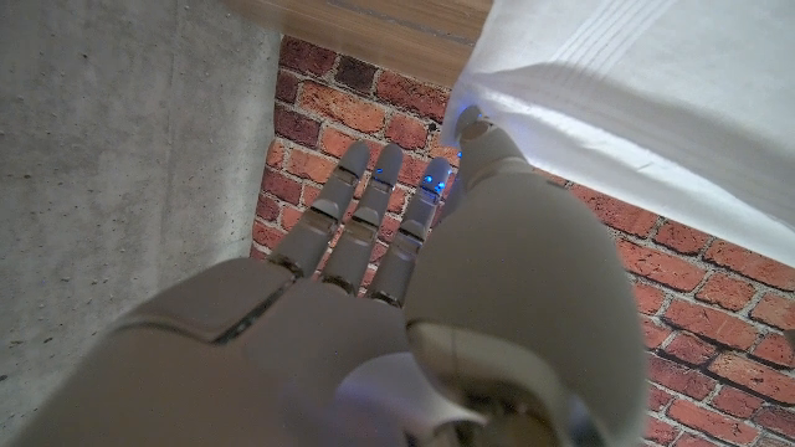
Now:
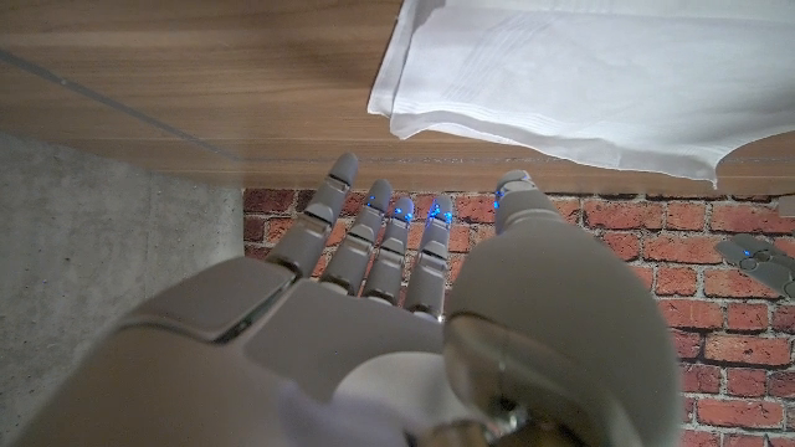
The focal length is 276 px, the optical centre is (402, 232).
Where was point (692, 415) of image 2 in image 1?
[663, 407]
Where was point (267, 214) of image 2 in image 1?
[303, 74]
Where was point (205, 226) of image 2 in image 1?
[236, 67]
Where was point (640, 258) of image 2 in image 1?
[698, 256]
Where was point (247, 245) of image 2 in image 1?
[278, 104]
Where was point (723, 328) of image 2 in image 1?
[746, 351]
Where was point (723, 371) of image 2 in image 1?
[718, 386]
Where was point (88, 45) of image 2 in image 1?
out of view
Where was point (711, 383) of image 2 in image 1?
[699, 390]
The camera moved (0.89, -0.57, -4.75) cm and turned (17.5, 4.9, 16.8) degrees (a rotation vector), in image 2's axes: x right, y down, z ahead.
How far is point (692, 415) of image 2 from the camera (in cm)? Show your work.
In image 1: (663, 407)
Lens distortion: small, but non-square pixels can throw off triangulation
Estimated depth ≈ 62.7 cm
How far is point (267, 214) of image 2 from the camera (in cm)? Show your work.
In image 1: (303, 74)
Lens distortion: small, but non-square pixels can throw off triangulation
Estimated depth ≈ 68.1 cm
